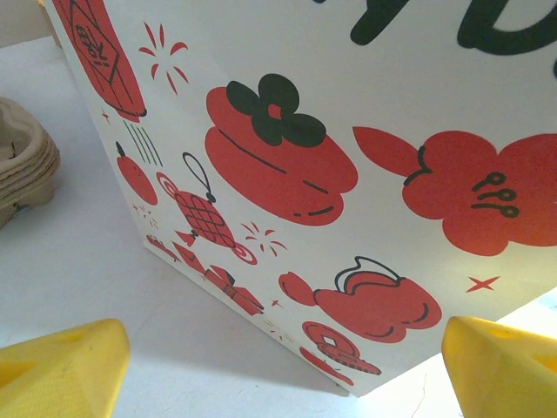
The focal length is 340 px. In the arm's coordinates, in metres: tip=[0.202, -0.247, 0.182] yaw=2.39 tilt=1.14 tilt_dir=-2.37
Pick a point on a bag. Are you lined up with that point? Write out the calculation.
Bag: pixel (348, 157)
Going straight down, the gripper lands: below the image
Offset right in the image ≈ 0.016 m
Offset up in the image ≈ 0.044 m
Image right, in the arm's axes = (cos(yaw), sin(yaw)) = (cos(2.39), sin(2.39)) = (-0.731, 0.683)
Image up, in the arm's axes = (-sin(yaw), cos(yaw)) = (-0.683, -0.731)
Move = offset right * image right + offset up * image up = 0.016 * (-0.731, 0.683) + 0.044 * (-0.683, -0.731) = (-0.042, -0.021) m
Goal = tip + move = (0.202, -0.247) + (-0.042, -0.021) = (0.160, -0.268) m
Distance to move = sqrt((-0.042)^2 + (-0.021)^2) = 0.047 m
Lined up (within 0.02 m)? 0.047 >= 0.02, so no
